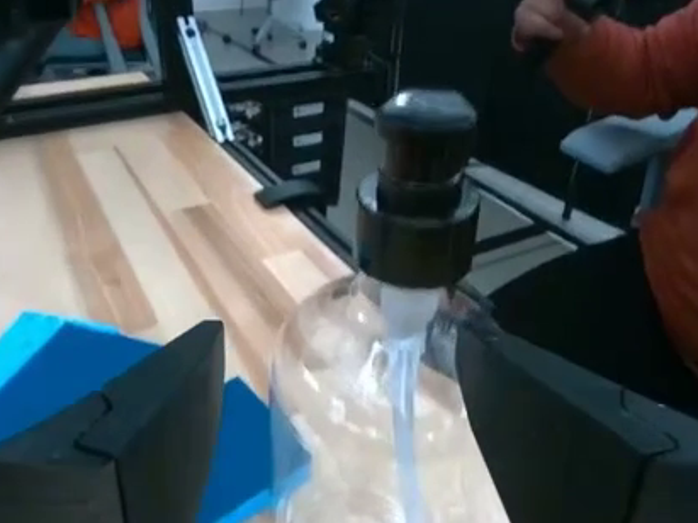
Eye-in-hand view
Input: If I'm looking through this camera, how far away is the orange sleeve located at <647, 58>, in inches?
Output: 26.4 in
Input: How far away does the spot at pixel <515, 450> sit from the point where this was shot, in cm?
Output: 8.8 cm
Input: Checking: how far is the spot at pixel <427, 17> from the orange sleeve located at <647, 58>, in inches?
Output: 77.9 in
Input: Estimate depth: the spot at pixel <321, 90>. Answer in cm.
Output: 72.7 cm
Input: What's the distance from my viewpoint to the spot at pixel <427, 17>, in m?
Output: 2.462 m
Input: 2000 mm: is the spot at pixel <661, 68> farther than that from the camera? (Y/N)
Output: N
